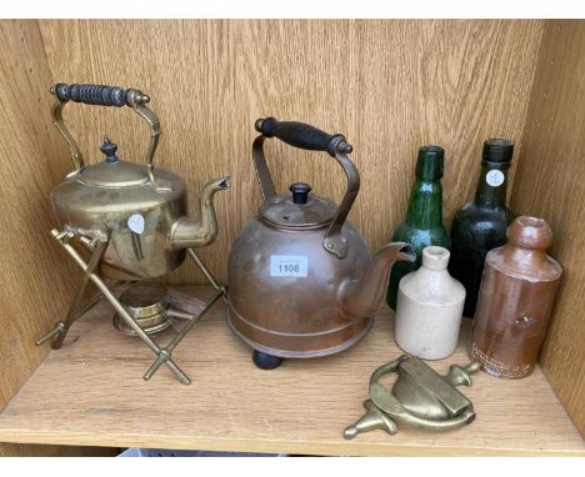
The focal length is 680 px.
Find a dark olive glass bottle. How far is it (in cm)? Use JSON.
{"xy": [481, 221], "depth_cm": 82.1}
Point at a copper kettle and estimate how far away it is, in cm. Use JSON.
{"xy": [305, 262], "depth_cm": 72.3}
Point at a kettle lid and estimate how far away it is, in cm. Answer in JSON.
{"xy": [298, 209], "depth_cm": 75.5}
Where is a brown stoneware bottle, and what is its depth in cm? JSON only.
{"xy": [515, 300], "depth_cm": 73.3}
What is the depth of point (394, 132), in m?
0.846
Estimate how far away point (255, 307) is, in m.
0.749
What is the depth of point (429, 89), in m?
0.821
